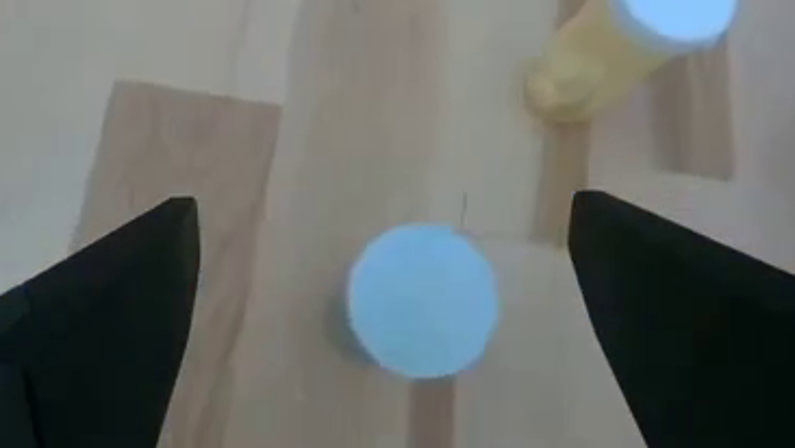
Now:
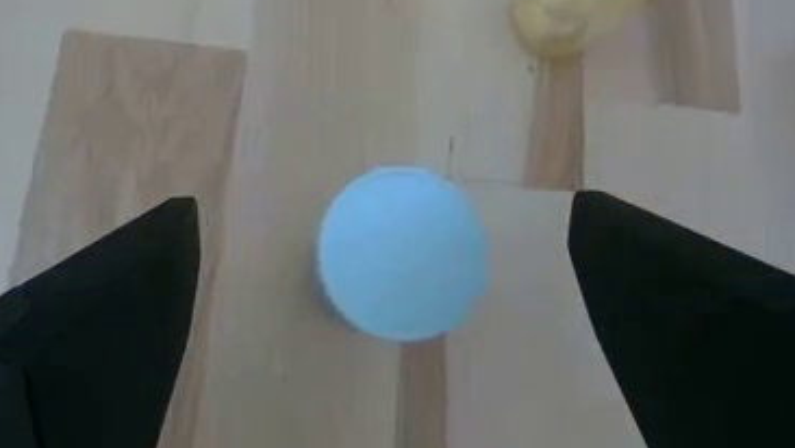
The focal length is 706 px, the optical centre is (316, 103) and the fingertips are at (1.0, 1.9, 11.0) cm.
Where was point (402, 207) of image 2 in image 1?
[422, 258]
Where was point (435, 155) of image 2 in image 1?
[450, 210]
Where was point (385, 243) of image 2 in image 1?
[405, 289]
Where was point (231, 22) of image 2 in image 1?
[267, 79]
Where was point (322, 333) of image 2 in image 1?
[342, 370]
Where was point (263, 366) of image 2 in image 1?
[285, 392]
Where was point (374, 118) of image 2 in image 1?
[394, 172]
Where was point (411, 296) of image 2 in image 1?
[429, 335]
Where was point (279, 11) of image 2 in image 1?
[311, 71]
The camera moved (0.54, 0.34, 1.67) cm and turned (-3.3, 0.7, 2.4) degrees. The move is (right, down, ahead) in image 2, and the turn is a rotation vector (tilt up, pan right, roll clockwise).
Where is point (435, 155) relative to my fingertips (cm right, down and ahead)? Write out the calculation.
Match in image 1: (450, 210)
Lens distortion: small
Corrected for the turn = (450, 210) rotated by (3.3, -0.7, -2.4) degrees = (444, 163)
Disparity in x = 444 - 435 = 9 px, too small to triangulate
Depth by eye ~ 18.0 cm
Right of the camera = (x - centre x) * depth / focal length = (435 - 316) * 18.0 / 706 = 3.0 cm
Down from the camera = (y - centre y) * depth / focal length = (155 - 103) * 18.0 / 706 = 1.3 cm
From the fingertips = (right, down, depth) - fingertips = (3.0, 1.3, 18.0) - (1.0, 1.9, 11.0) = (2.0, -0.6, 7.0) cm
Is that point where the fingertips would close? no
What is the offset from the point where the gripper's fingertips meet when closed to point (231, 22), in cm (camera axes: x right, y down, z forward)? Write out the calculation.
Match in image 1: (267, 79)
Lens distortion: small
Corrected for the turn = (267, 79) rotated by (3.3, -0.7, -2.4) degrees = (256, 40)
Disparity in x = 256 - 231 = 25 px
Pixels from centre = 256 - 316 = -60 px
Depth = (focal length * move right - pixels from centre * move ahead) / disparity = (706 * 0.54 - (-60) * 1.67) / 25 = (381.24 - (-100.2)) / 25 = 481.44 / 25 = 19.3 cm
Right of the camera = (x - centre x) * depth / focal length = (231 - 316) * 19.3 / 706 = -2.3 cm
Down from the camera = (y - centre y) * depth / focal length = (22 - 103) * 19.3 / 706 = -2.2 cm
From the fingertips = (right, down, depth) - fingertips = (-2.3, -2.2, 19.3) - (1.0, 1.9, 11.0) = (-3.3, -4.1, 8.3) cm
Is that point where the fingertips would close? no
